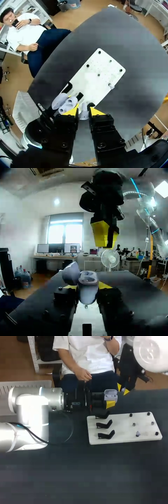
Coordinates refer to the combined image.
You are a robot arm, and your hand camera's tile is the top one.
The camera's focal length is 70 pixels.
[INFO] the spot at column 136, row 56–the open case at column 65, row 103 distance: 36.3cm.
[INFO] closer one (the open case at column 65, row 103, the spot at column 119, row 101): The open case at column 65, row 103.
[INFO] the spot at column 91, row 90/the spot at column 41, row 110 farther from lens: The spot at column 91, row 90.
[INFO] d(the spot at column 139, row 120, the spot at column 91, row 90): 31.3cm.
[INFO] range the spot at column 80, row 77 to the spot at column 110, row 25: 33.3cm.
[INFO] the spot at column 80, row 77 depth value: 31.9cm.
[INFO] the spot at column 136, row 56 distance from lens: 27.6cm.
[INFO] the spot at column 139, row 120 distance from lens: 27.8cm.
